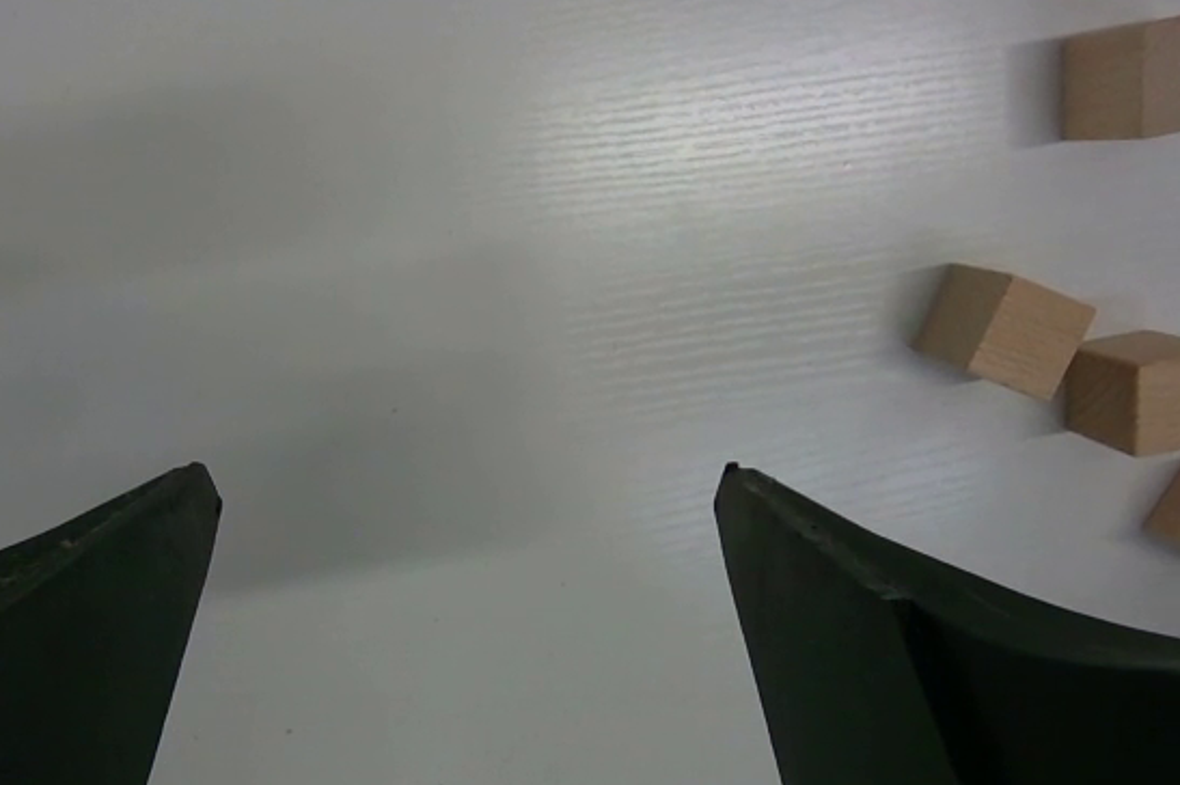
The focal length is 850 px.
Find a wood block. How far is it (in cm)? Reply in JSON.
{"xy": [1127, 376], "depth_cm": 24.7}
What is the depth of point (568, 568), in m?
0.275
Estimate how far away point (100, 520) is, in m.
0.116
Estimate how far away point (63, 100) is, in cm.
22.9
